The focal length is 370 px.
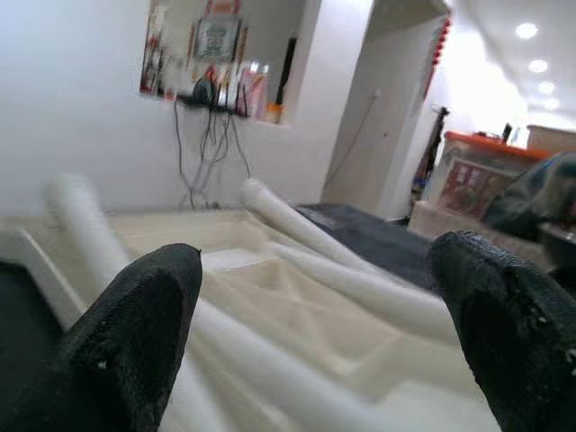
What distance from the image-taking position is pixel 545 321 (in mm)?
61

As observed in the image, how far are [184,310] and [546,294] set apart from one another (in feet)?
0.248

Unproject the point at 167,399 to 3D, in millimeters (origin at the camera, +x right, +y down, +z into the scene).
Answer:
(-26, 42, 81)

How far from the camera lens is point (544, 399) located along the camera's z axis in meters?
0.060

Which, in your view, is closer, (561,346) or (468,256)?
(561,346)

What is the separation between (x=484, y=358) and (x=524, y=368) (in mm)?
11

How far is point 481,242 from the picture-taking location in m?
0.086

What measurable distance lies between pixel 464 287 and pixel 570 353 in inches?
1.05

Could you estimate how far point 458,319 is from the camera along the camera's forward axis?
0.084 m

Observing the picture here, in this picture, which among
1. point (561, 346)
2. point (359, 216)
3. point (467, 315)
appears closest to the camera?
point (561, 346)

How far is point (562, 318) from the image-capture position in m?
0.060

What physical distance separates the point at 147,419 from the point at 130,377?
0.012 metres

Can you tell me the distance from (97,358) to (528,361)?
0.241 feet

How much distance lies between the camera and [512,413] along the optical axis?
0.067 m

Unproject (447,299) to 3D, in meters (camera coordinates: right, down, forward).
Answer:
(0.041, 0.022, 0.091)

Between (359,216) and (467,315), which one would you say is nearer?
(467,315)

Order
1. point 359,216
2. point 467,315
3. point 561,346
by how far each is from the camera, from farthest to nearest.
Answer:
point 359,216 → point 467,315 → point 561,346

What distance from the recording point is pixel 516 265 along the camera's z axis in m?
0.071

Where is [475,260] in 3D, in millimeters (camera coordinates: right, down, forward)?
(43, 11, 81)

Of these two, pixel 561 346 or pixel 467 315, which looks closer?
pixel 561 346

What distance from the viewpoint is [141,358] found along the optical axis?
68 mm

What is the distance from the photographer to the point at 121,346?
0.062 metres
